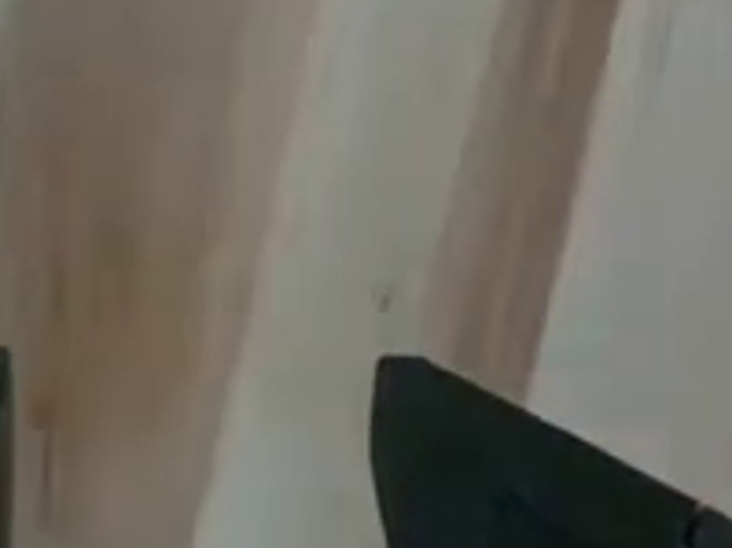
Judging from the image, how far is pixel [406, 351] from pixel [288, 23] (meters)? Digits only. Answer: 0.052
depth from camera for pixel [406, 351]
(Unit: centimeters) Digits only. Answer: 18.8
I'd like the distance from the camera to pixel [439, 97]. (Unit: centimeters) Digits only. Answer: 18.5
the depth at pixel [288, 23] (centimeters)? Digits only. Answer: 17.8
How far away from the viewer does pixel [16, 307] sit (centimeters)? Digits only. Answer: 17.1
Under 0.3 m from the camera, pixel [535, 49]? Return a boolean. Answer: True
